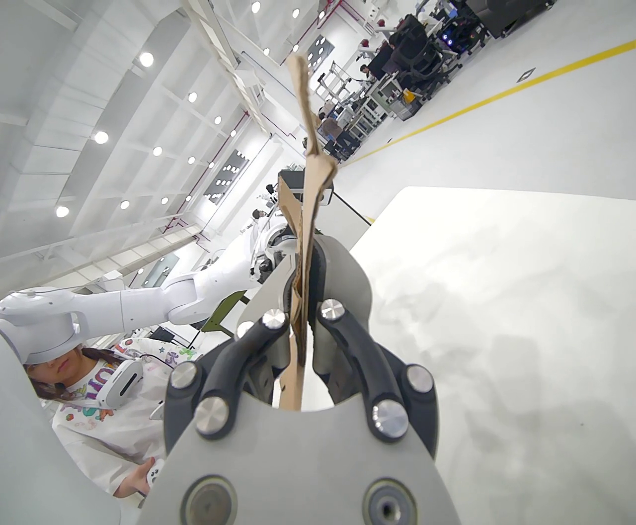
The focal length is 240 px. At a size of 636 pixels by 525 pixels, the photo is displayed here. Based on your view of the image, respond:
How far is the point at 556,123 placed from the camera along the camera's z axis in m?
1.033

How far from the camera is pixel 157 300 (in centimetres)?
52.2

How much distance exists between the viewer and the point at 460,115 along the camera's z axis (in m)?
1.941

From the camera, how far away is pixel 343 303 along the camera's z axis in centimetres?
9.8

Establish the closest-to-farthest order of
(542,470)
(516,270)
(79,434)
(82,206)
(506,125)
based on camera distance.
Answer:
(542,470) → (516,270) → (79,434) → (506,125) → (82,206)

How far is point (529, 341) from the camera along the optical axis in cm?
19.8

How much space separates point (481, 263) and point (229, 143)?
701.8cm

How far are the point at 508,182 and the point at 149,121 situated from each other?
567.7 centimetres

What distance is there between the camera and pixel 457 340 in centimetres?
26.0

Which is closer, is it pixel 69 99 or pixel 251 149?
pixel 69 99

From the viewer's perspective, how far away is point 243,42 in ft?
13.939

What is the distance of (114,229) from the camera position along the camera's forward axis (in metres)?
5.238

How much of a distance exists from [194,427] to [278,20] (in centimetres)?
662.3

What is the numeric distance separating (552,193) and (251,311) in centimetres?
35.9

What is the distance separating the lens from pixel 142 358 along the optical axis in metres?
0.831

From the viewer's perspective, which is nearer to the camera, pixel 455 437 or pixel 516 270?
pixel 455 437

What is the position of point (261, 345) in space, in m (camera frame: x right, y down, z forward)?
(-0.017, 0.031, 0.078)

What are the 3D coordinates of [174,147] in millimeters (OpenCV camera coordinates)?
(-3197, -2398, 5340)

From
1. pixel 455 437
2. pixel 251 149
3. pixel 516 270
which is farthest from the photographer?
pixel 251 149

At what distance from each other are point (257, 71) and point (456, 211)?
18.246 feet

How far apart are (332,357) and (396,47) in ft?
10.987

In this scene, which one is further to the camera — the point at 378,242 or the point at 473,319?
the point at 378,242

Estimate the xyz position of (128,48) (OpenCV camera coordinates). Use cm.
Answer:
(-254.9, -280.0, 299.4)
